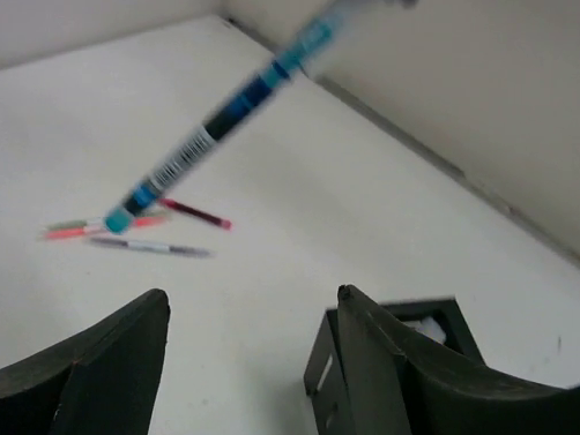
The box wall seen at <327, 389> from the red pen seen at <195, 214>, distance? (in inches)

11.4 inches

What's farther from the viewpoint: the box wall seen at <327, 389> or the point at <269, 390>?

The point at <269, 390>

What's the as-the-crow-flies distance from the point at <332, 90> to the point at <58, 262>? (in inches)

20.3 inches

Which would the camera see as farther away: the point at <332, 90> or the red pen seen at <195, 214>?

The point at <332, 90>

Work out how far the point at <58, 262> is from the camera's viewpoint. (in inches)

19.5 inches

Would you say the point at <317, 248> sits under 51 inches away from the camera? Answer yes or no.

Yes

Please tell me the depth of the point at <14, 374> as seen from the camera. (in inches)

3.0 inches

